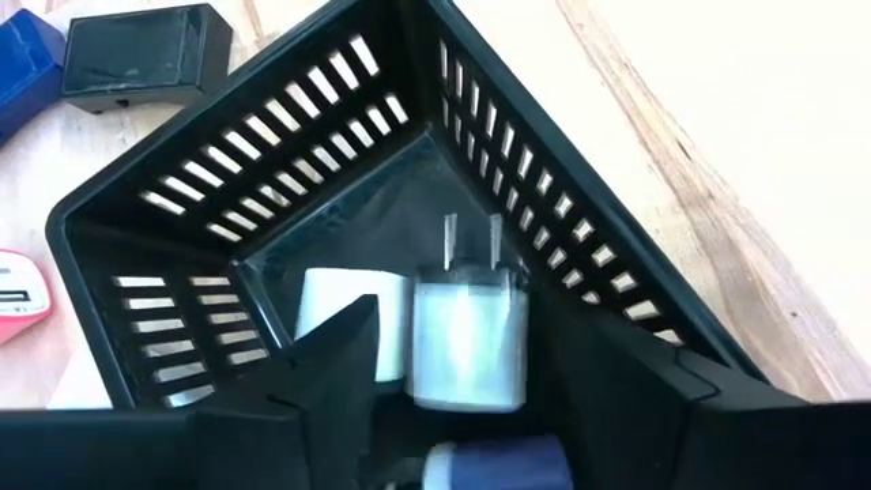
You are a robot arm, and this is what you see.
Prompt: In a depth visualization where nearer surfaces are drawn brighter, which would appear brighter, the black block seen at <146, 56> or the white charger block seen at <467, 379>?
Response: the white charger block

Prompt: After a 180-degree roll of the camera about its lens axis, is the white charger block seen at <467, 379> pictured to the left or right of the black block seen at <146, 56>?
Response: left

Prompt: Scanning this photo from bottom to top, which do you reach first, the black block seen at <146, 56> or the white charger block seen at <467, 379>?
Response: the white charger block

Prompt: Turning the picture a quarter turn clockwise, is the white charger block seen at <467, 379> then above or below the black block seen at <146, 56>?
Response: below

